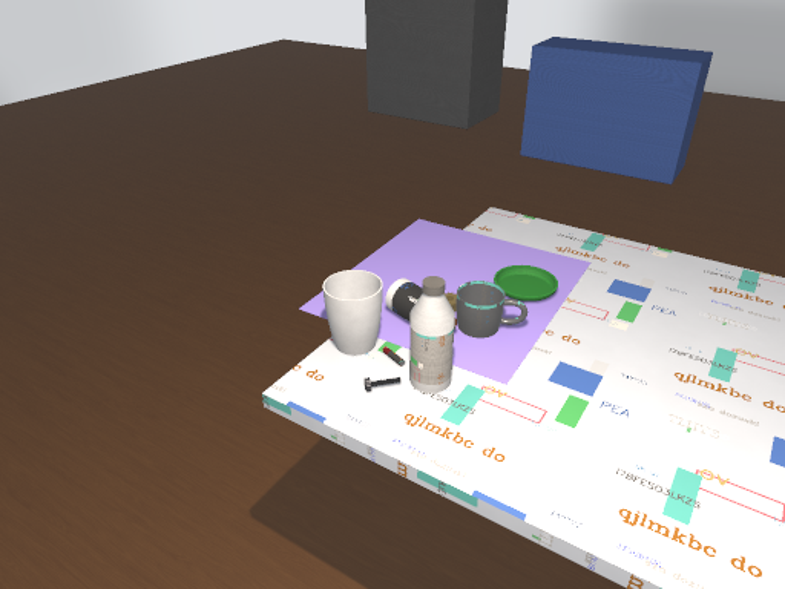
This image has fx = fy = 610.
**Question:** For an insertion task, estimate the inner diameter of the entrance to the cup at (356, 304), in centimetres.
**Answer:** 8.3 cm.

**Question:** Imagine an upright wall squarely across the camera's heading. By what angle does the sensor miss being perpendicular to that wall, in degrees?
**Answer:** 58 deg.

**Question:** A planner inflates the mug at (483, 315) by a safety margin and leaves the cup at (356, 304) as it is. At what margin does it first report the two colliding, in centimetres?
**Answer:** 12.1 cm.

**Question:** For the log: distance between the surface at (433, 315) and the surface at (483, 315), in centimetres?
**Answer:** 16.6 cm.

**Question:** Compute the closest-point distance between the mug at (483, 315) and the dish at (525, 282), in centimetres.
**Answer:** 5.7 cm.

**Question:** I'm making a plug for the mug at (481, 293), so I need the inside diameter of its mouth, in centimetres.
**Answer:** 7.3 cm.

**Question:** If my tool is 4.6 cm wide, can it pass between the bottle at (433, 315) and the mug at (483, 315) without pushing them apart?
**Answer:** Yes.

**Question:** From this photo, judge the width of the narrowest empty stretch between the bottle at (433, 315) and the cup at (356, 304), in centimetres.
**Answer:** 6.8 cm.

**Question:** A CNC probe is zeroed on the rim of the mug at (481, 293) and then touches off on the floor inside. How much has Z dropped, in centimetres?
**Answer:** 5.7 cm.

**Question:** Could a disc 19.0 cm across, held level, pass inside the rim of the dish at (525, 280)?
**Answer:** No.

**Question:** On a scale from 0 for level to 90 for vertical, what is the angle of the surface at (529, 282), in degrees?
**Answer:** 1 deg.

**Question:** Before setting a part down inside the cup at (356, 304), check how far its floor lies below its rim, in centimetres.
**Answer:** 10.2 cm.

